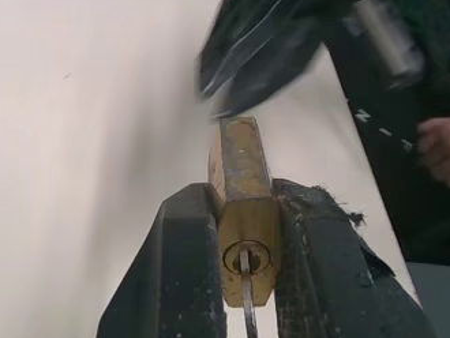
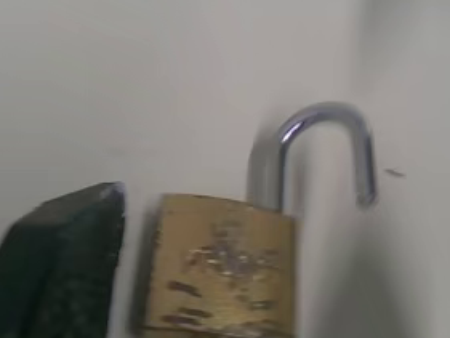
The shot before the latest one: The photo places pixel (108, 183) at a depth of 261mm.
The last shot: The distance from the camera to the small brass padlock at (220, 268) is 104mm.
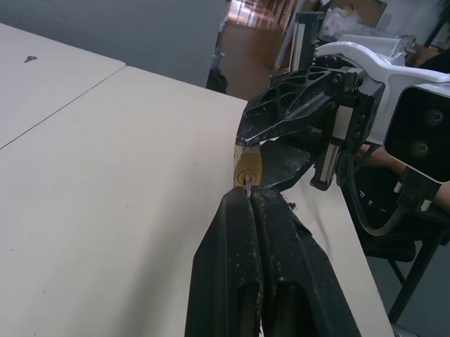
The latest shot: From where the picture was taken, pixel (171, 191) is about 277mm away.
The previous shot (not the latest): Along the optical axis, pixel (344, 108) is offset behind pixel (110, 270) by 45mm.
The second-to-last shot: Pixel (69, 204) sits 93mm from the camera.
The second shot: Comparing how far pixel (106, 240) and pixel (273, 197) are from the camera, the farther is pixel (273, 197).
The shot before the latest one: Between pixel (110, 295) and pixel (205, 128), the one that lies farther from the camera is pixel (205, 128).
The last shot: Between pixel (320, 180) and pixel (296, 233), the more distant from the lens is pixel (320, 180).
